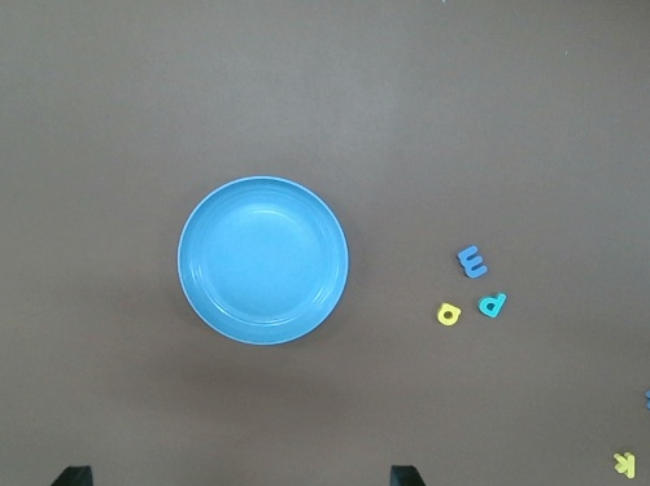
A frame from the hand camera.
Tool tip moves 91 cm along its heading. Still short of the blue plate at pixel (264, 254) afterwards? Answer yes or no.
no
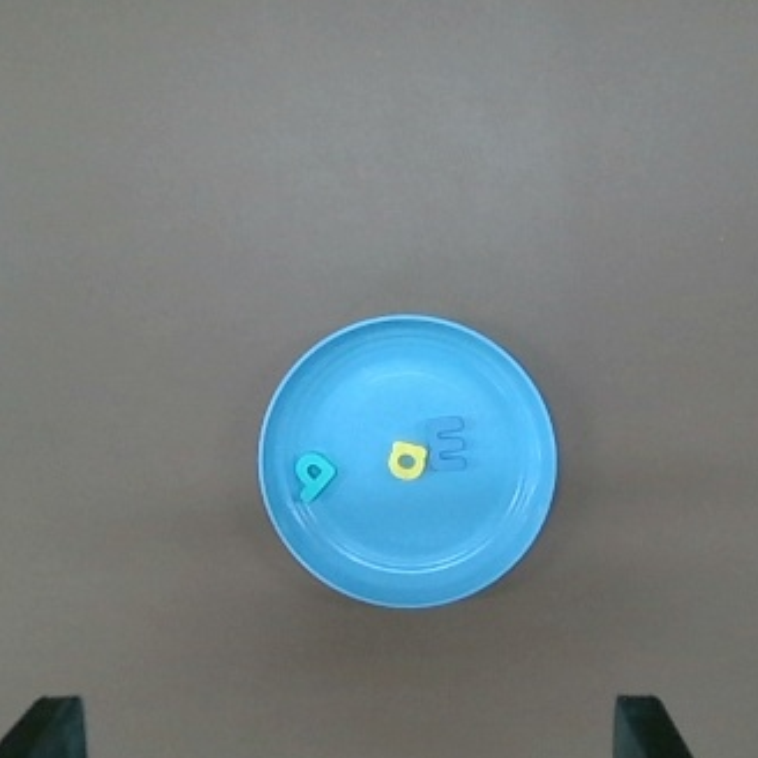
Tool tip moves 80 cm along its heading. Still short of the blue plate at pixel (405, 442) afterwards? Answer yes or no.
no
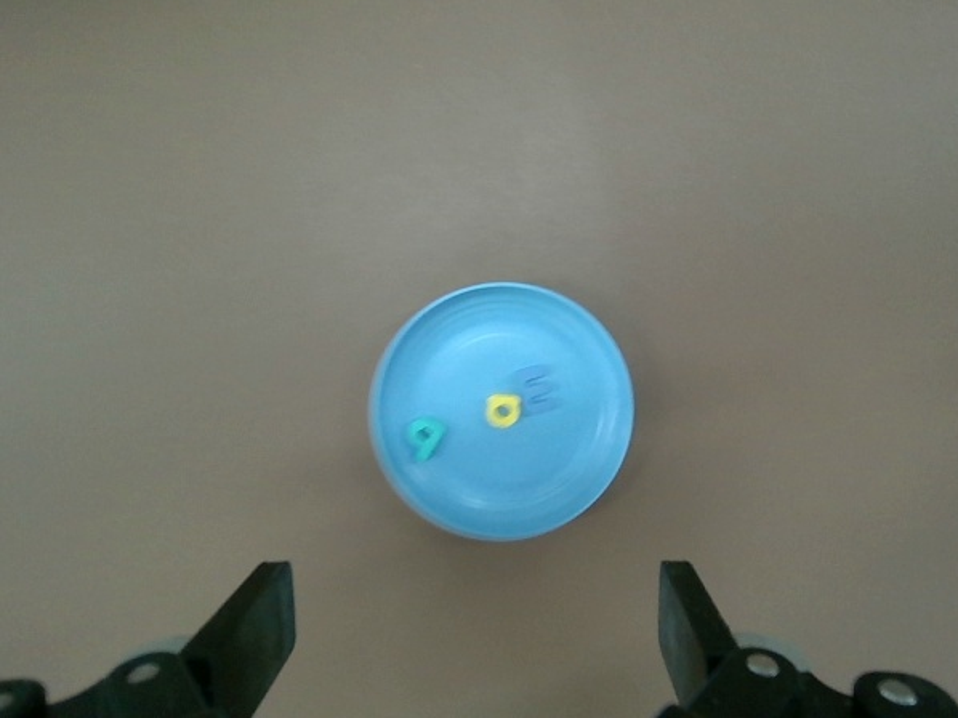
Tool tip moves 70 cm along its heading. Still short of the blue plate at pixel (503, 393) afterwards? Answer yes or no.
no
